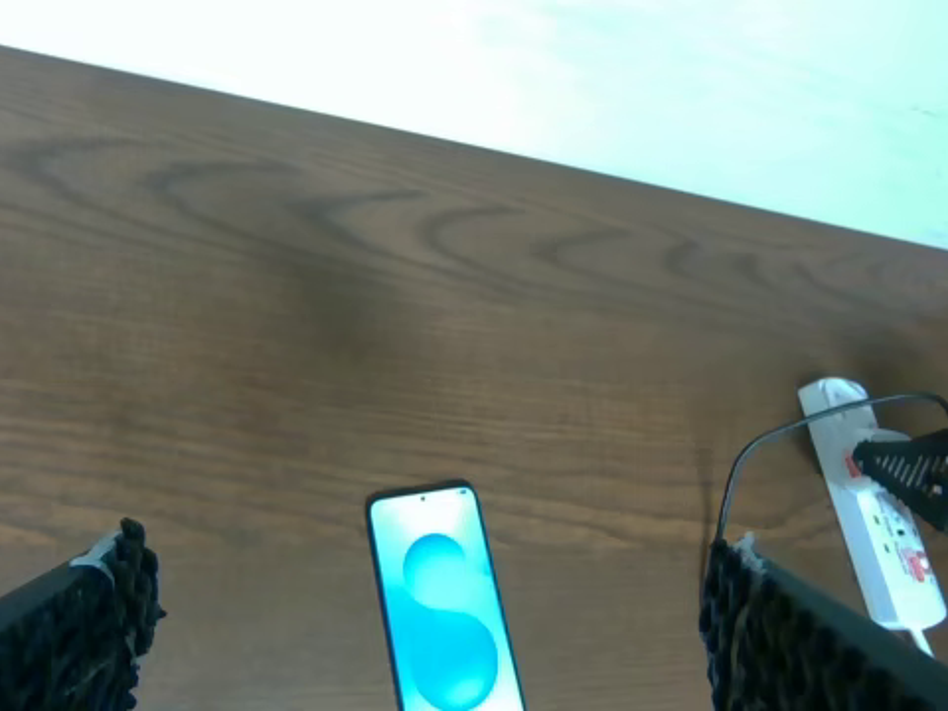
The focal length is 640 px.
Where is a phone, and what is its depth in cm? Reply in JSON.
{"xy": [455, 670], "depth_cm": 37.9}
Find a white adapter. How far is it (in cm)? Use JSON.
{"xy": [897, 581], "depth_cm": 49.6}
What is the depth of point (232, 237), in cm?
46.1
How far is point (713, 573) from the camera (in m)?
0.095
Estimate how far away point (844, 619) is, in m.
0.070
